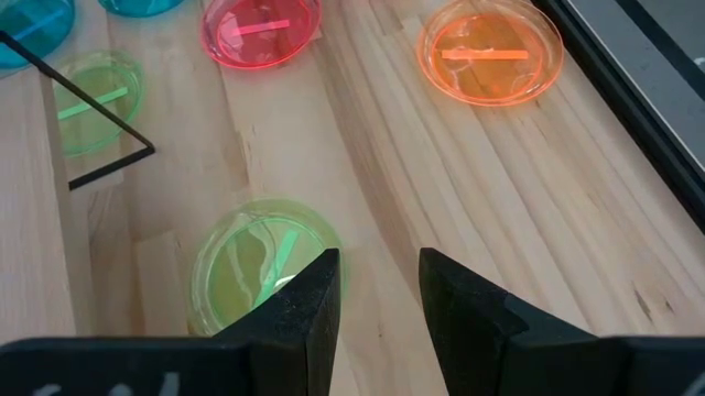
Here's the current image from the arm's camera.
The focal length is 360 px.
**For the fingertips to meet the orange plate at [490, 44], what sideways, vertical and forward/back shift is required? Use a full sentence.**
For the tool tip to get to the orange plate, move it 155 mm right, 82 mm up and 362 mm forward.

